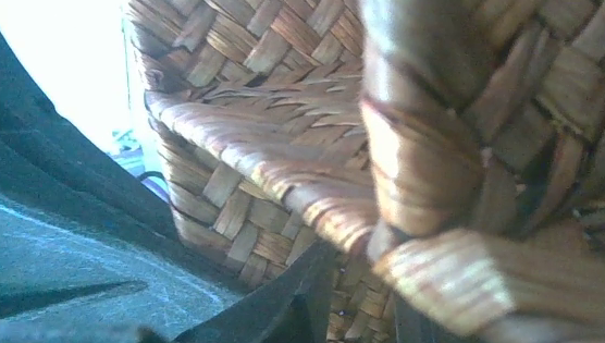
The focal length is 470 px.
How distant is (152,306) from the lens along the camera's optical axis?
5.05 inches

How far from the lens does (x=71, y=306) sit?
4.88 inches

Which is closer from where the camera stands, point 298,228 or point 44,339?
point 44,339

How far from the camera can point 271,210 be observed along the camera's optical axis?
0.137m

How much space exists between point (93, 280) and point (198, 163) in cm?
3.9

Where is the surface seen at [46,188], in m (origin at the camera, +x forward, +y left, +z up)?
(0.111, 0.055, -0.004)

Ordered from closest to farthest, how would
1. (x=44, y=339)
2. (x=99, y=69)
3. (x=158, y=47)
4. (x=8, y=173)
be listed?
(x=44, y=339)
(x=8, y=173)
(x=158, y=47)
(x=99, y=69)

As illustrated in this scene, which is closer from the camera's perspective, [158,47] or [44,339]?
[44,339]

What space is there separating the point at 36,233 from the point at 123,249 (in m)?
0.018

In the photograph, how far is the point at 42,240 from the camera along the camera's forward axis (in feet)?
0.379

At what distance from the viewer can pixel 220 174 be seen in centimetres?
13.2

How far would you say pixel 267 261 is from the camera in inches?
5.47

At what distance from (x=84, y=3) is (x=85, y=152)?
0.431 m

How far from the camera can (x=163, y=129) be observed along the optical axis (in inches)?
4.84

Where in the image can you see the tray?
[263, 135]

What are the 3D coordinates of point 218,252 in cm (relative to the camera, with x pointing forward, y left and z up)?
(13.4, 2.3, -2.2)

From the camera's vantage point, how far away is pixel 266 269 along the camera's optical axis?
139 millimetres

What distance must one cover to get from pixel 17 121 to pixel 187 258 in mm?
49
